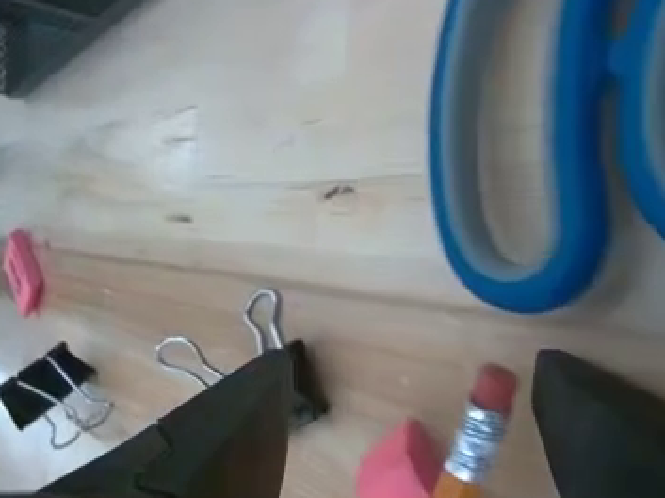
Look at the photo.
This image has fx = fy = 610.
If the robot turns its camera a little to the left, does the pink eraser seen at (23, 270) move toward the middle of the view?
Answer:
yes
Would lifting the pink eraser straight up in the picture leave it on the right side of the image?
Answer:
no
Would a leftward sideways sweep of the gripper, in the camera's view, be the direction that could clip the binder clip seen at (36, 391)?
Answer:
yes
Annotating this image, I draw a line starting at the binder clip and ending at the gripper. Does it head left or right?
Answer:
right
